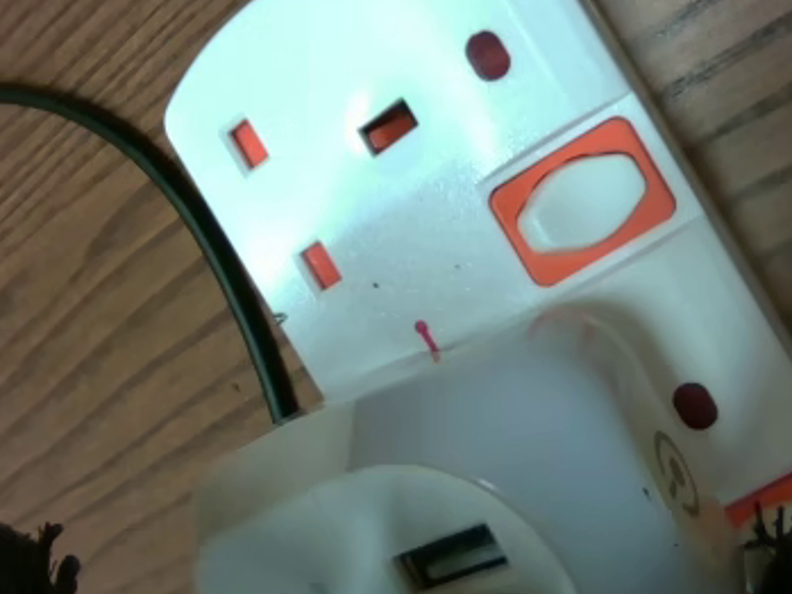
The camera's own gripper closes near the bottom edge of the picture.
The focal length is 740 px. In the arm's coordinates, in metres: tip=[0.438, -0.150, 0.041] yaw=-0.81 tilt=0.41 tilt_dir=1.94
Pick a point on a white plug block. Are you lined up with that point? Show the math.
White plug block: at (441, 506)
Where the gripper would land: (409, 568)
Offset right in the image ≈ 0.008 m
Offset up in the image ≈ 0.017 m
Image right, in the arm's axes = (cos(yaw), sin(yaw)) = (cos(-0.81), sin(-0.81)) = (0.689, -0.724)
Image up, in the arm's axes = (-sin(yaw), cos(yaw)) = (0.724, 0.689)
Move = offset right × image right + offset up × image up = 0.008 × (0.689, -0.724) + 0.017 × (0.724, 0.689) = (0.018, 0.006) m
Target = tip + move = (0.438, -0.150) + (0.018, 0.006) = (0.456, -0.144) m
Distance to move = √(0.018² + 0.006²) = 0.019 m
Lined up (within 0.02 m)? 0.019 < 0.02, so yes
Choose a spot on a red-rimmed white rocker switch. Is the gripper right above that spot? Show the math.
Red-rimmed white rocker switch: at (584, 200)
Where the gripper would land: (409, 568)
Offset right in the image ≈ 0.015 m
Offset up in the image ≈ 0.045 m
Image right, in the arm's axes = (cos(yaw), sin(yaw)) = (cos(-0.81), sin(-0.81)) = (0.689, -0.724)
Image up, in the arm's axes = (-sin(yaw), cos(yaw)) = (0.724, 0.689)
Move = offset right × image right + offset up × image up = 0.015 × (0.689, -0.724) + 0.045 × (0.724, 0.689) = (0.043, 0.020) m
Target = tip + move = (0.438, -0.150) + (0.043, 0.020) = (0.481, -0.130) m
Distance to move = √(0.043² + 0.020²) = 0.047 m
Lined up (within 0.02 m)? 0.047 ≥ 0.02, so no
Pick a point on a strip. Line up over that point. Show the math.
Strip: at (371, 30)
Where the gripper would land: (409, 568)
Offset right in the image ≈ -0.015 m
Offset up in the image ≈ 0.067 m
Image right, in the arm's axes = (cos(yaw), sin(yaw)) = (cos(-0.81), sin(-0.81)) = (0.689, -0.724)
Image up, in the arm's axes = (-sin(yaw), cos(yaw)) = (0.724, 0.689)
Move = offset right × image right + offset up × image up = -0.015 × (0.689, -0.724) + 0.067 × (0.724, 0.689) = (0.038, 0.057) m
Target = tip + move = (0.438, -0.150) + (0.038, 0.057) = (0.476, -0.093) m
Distance to move = √(0.038² + 0.057²) = 0.069 m
Already lined up (within 0.02 m)? 0.069 ≥ 0.02, so no
